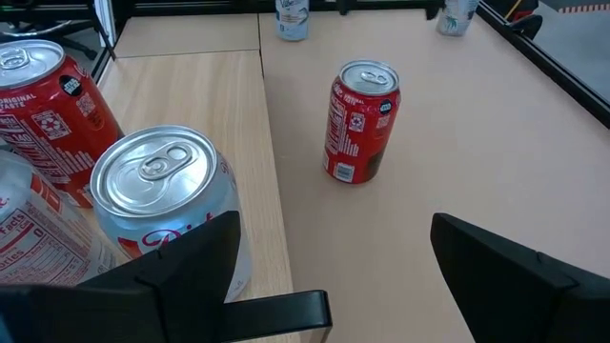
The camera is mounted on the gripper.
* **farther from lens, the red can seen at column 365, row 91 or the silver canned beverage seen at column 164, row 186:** red can
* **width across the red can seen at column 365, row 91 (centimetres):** 6.2
